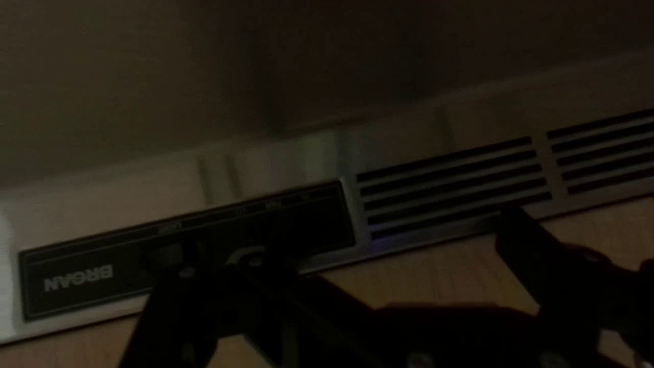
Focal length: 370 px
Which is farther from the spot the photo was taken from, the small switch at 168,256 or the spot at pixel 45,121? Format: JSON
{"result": "small switch at 168,256"}
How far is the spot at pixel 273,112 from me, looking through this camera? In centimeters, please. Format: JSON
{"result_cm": 15.9}
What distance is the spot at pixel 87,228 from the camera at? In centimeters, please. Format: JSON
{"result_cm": 16.5}
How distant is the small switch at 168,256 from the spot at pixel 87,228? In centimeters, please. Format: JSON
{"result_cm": 4.0}
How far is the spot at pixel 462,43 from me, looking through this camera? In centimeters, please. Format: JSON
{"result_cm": 14.6}
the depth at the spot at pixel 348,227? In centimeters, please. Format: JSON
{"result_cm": 16.4}
